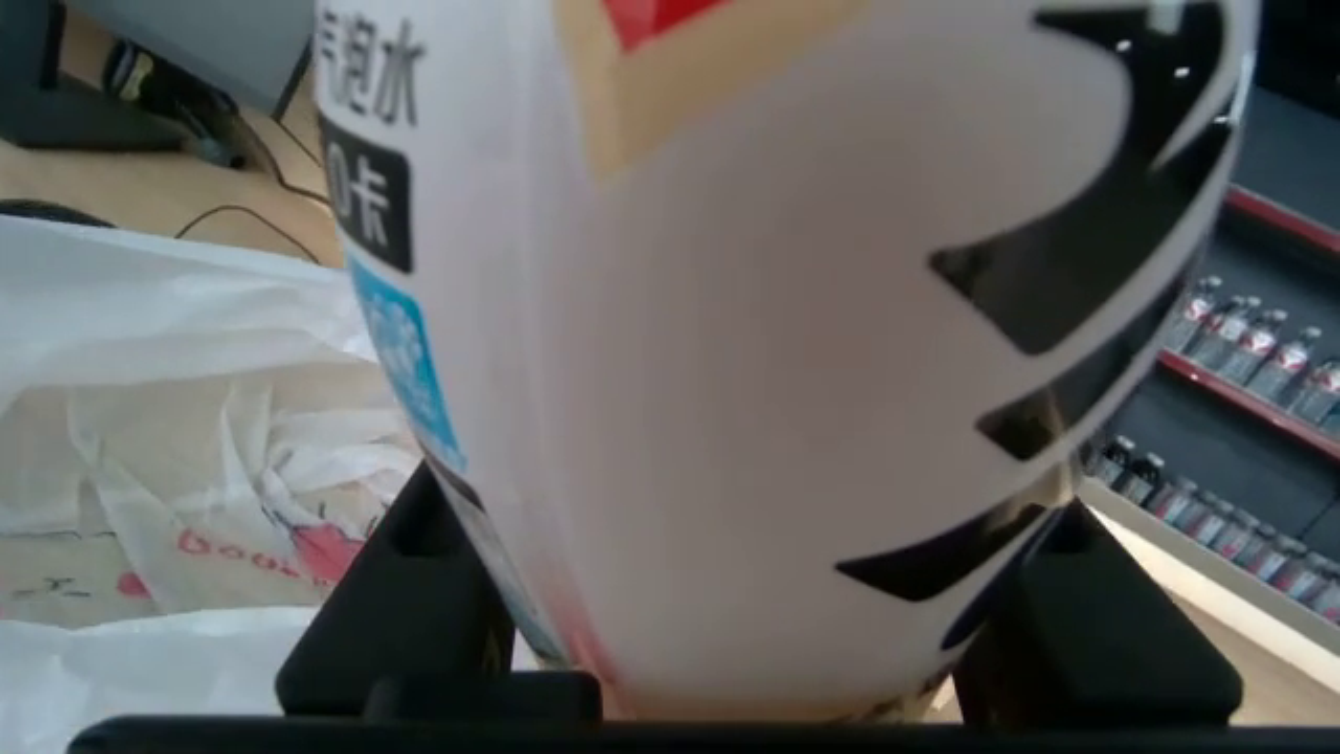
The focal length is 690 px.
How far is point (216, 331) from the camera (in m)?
0.351
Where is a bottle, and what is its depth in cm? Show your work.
Location: (1282, 369)
Endpoints: (1259, 394), (1319, 330)
Span in pixels = √((1319 - 1259)² + (394 - 330)²) = 88 px
Real span ≈ 19.4 cm
Depth = focal length · real span / span in pixels = 690 · 19.4 / 88 = 152.1 cm
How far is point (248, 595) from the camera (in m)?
0.285
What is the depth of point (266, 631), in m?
0.179
